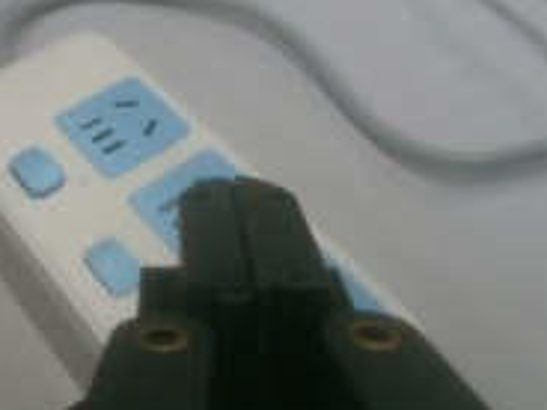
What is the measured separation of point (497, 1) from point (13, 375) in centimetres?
27.2

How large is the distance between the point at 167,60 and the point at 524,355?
0.17m

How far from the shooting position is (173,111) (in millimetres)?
215

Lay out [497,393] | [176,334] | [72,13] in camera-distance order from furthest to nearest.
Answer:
1. [72,13]
2. [497,393]
3. [176,334]

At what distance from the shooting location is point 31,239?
18.2 cm

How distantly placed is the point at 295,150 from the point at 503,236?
0.260 feet

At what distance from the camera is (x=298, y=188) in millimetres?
242

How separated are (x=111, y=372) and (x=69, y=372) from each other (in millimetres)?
136

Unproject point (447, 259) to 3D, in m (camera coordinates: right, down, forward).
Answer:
(0.058, 0.019, 0.232)

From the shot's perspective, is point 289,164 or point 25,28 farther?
point 25,28

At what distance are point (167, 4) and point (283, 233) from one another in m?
0.23

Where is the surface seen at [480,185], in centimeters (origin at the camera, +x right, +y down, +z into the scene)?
(7.5, -0.7, 25.3)

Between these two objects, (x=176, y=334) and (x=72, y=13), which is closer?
(x=176, y=334)

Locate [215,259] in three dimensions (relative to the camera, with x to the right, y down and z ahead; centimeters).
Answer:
(-0.8, 0.7, 8.8)

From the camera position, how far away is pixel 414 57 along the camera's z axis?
0.958ft

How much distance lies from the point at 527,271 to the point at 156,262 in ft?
0.42

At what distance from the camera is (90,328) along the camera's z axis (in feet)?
0.56

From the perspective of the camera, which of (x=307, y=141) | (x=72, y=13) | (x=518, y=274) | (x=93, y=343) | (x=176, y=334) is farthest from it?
(x=72, y=13)

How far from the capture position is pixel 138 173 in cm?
19.8

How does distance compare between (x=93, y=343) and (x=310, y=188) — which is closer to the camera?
(x=93, y=343)

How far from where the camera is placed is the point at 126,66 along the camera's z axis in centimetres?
22.5

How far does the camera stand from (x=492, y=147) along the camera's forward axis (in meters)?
0.27

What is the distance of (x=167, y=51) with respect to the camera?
0.28 m
